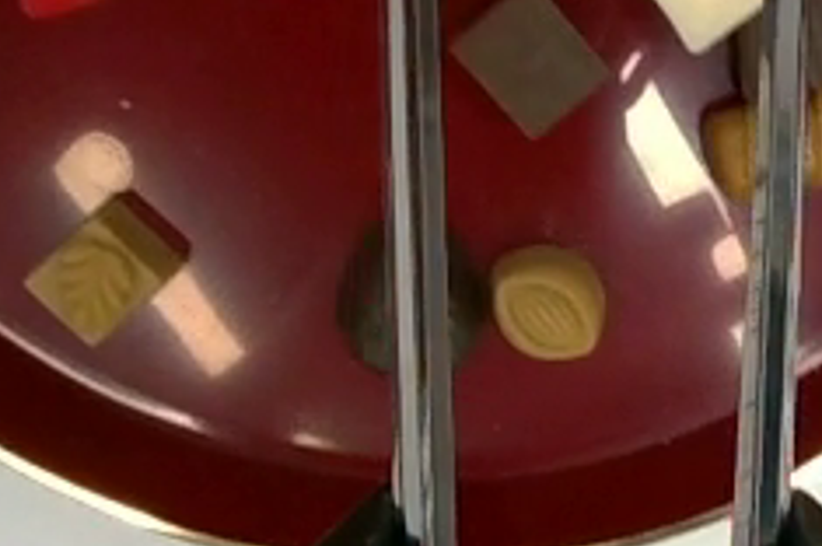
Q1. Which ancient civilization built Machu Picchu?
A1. The Inca

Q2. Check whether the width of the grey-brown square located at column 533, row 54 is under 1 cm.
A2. No

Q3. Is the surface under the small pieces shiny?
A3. Yes, it reflects light.

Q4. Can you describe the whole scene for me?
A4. Several small pieces that look like chocolates, in tan, brown and cream tones, are spread over a glossy dark red plate. Two metal bars, probably parts of a gripper, extend over the plate from the bottom of the view. Bright reflections of light show on the plate's surface.

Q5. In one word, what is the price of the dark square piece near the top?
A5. Unknown

